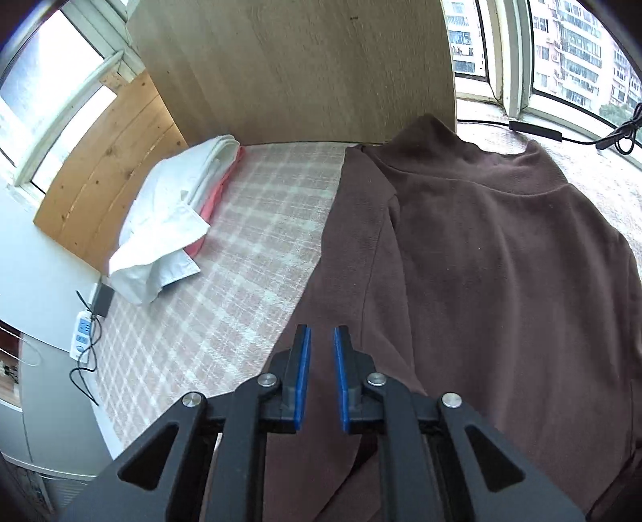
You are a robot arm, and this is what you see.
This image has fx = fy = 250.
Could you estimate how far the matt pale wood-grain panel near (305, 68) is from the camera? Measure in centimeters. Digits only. 20.7
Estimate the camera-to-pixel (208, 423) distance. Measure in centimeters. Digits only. 6.3
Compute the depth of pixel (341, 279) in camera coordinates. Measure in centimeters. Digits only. 16.1
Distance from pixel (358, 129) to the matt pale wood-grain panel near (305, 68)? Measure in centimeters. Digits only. 9.5
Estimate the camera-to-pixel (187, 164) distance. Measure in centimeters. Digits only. 31.3
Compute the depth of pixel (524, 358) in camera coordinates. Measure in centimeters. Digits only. 10.9
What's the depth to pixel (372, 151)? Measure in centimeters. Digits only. 20.6
